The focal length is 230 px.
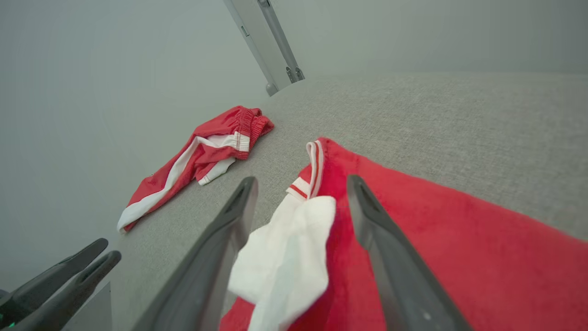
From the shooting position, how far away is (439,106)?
0.244 metres

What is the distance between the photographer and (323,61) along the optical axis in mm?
766

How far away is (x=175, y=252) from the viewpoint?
0.822 feet

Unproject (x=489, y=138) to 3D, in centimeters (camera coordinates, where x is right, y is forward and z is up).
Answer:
(16.5, 18.7, 2.2)

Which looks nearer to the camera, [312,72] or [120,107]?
[120,107]

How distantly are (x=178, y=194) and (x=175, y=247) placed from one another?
0.341 ft

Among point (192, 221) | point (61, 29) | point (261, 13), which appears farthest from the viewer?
point (261, 13)

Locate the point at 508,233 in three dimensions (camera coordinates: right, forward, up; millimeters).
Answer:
(123, 125, -40)

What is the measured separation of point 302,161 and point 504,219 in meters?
0.181

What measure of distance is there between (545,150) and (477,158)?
0.145ft

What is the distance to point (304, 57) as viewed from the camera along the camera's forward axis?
32.20 inches

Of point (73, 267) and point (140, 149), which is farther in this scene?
point (140, 149)

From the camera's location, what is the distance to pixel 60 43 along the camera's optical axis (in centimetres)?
52.3

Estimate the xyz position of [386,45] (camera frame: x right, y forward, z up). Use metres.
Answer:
(0.237, 0.571, 0.305)

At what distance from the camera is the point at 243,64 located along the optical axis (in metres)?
0.842

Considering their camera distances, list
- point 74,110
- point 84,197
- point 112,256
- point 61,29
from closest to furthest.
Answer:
1. point 112,256
2. point 61,29
3. point 74,110
4. point 84,197

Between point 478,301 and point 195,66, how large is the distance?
0.859 meters

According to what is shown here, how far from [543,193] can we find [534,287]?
66 mm

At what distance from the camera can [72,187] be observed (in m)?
0.636

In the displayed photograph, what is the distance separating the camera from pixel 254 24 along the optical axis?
0.846 m

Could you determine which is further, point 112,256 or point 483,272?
point 112,256

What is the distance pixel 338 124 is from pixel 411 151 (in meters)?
0.107

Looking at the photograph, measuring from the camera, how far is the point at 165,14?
0.656 meters
